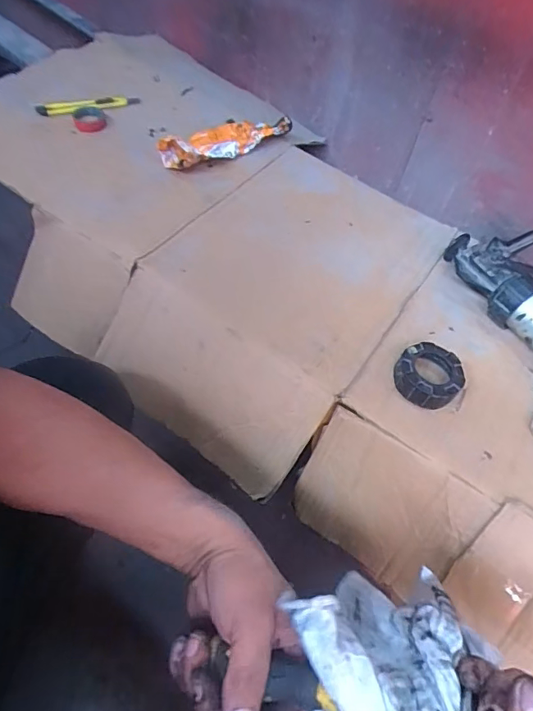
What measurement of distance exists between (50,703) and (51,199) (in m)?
0.633

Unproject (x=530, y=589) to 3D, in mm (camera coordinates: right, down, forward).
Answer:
(231, 204, 409)

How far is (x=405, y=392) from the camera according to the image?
1.535ft

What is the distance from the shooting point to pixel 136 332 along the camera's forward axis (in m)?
0.533

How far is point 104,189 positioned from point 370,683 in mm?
574

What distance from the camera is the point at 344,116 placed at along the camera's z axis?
767mm

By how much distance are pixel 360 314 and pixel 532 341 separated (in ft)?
0.608

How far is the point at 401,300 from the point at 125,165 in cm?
39.1

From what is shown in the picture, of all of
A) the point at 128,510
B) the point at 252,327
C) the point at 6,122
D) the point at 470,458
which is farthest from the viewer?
the point at 6,122

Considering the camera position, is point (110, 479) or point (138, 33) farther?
point (138, 33)

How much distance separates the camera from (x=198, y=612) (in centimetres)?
33.6

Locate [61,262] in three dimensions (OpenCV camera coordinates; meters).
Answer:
(-0.247, -0.113, 0.568)

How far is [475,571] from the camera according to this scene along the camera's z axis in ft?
1.402

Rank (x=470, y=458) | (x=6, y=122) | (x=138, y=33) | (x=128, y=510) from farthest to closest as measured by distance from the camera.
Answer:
(x=138, y=33), (x=6, y=122), (x=470, y=458), (x=128, y=510)

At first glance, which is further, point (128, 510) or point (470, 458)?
point (470, 458)

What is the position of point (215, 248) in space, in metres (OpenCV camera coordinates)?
(-0.061, -0.127, 0.557)

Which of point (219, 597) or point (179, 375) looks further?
point (179, 375)

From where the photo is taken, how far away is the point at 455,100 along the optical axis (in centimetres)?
64.2

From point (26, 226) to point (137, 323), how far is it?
1.843ft

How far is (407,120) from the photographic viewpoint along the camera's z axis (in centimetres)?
71.1

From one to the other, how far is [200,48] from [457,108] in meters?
0.418

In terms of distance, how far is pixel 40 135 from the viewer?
626 millimetres

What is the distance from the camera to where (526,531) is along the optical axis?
16.29 inches
